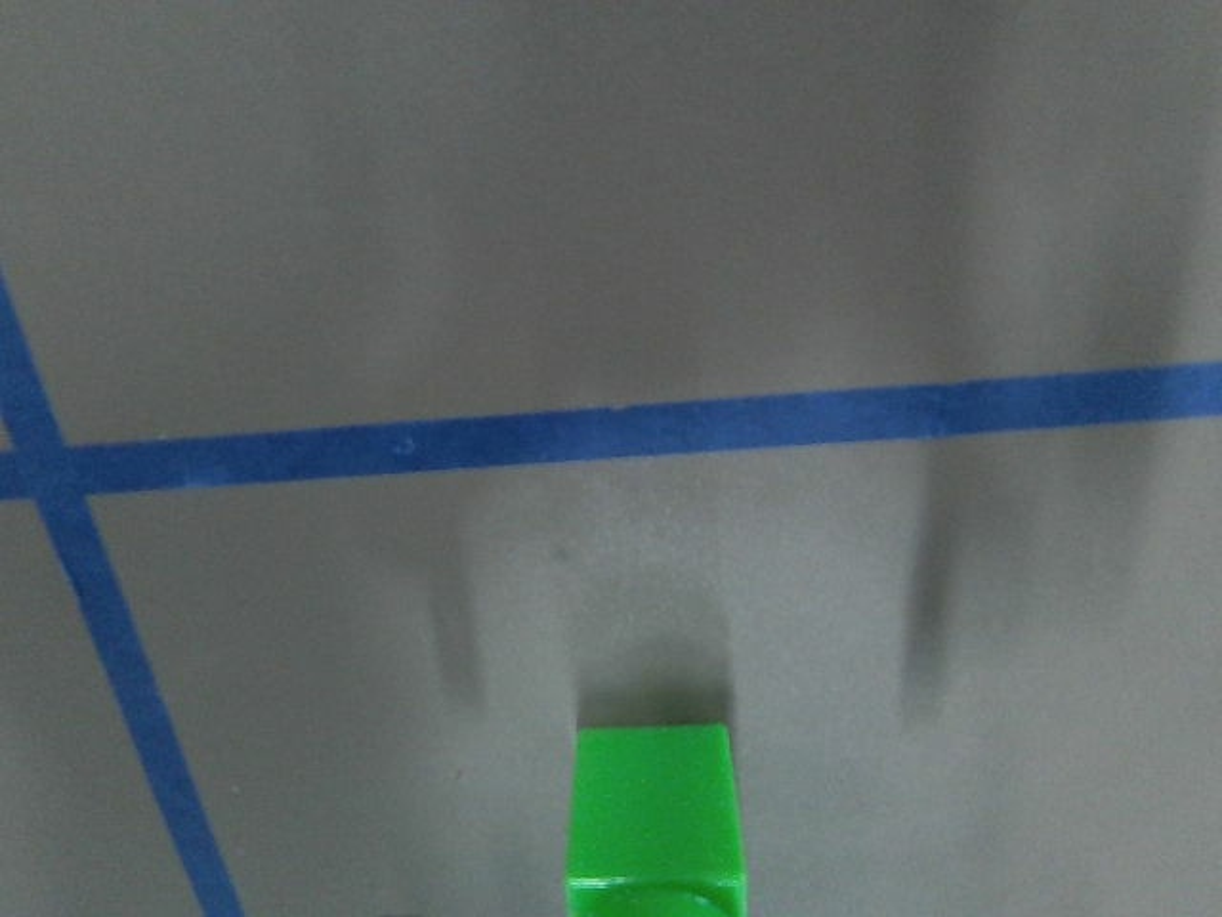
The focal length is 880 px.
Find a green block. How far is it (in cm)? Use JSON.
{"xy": [650, 812], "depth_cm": 16.5}
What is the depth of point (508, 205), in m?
0.143
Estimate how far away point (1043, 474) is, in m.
0.161
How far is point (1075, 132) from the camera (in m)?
0.137
